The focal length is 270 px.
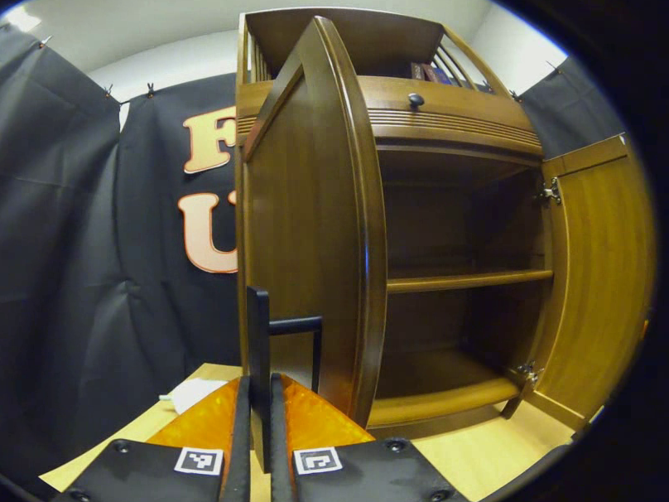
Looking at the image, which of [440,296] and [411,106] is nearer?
[411,106]

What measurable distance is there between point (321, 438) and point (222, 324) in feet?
2.942

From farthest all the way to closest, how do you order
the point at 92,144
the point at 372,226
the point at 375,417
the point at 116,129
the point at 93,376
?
the point at 116,129, the point at 92,144, the point at 93,376, the point at 375,417, the point at 372,226

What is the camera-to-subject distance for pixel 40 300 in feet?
1.237

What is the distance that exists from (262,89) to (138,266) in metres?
0.835

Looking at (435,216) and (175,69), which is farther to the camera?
(175,69)

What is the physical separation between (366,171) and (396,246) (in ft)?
2.025

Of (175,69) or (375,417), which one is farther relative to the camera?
(175,69)

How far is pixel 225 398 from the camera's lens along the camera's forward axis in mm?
95

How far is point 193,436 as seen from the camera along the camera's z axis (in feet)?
0.200

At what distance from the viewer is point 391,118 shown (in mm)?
350

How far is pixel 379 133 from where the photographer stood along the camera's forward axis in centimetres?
34.9

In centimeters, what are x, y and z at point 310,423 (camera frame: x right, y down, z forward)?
(-0.4, 7.5, 8.2)

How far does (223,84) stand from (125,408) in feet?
5.015

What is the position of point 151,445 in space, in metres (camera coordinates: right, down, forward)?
(-0.051, 0.072, 0.047)

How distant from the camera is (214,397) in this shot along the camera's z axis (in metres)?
0.094

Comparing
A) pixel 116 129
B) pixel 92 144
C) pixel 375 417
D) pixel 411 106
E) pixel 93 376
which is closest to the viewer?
pixel 411 106

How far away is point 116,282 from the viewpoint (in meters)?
0.691

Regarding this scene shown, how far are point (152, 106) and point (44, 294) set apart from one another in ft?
3.280

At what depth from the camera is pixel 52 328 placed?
40.7cm

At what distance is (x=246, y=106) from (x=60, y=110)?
787 mm

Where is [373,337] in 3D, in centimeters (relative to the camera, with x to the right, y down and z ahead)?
(2.1, 4.6, 12.1)

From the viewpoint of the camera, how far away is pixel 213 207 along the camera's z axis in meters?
0.799
